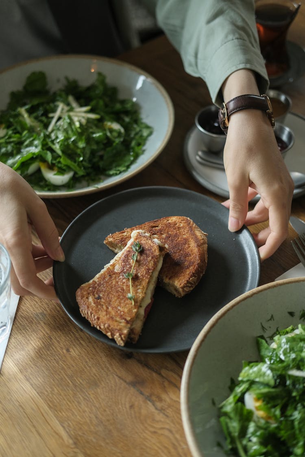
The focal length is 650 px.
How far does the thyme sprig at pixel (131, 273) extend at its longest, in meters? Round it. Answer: 0.07
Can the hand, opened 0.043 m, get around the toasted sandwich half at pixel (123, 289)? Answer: no
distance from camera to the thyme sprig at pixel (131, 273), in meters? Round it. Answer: 0.67
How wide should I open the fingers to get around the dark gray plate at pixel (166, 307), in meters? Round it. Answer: 0.22
